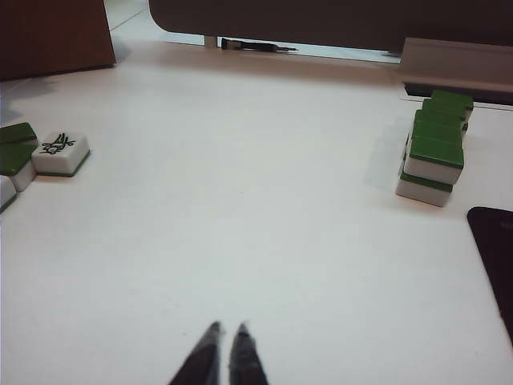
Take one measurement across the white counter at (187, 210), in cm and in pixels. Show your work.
Real span ≈ 38.7 cm
Edges: (8, 210), (466, 210)
Apparent span = 466 − 8 = 458 px
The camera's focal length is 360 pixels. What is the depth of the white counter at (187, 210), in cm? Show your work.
Distance from the camera = focal length × real span ÷ apparent span = 360 × 38.7 ÷ 458 = 30.4 cm
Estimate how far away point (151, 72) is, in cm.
54.1
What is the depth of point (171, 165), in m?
0.355
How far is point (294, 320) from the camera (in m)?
0.229
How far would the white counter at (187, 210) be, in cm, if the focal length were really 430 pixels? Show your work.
Distance from the camera = focal length × real span ÷ apparent span = 430 × 38.7 ÷ 458 = 36.3 cm
